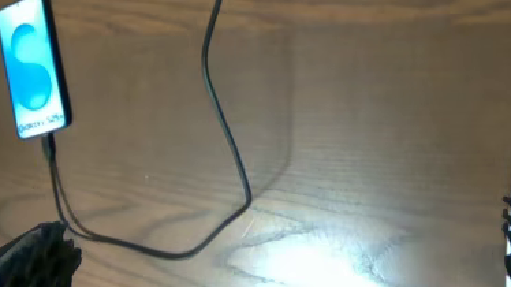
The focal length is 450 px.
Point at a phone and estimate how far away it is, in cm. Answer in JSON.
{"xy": [26, 28], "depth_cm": 50.2}
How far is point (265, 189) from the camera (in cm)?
41.9
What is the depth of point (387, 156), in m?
0.384
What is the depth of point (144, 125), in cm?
46.3
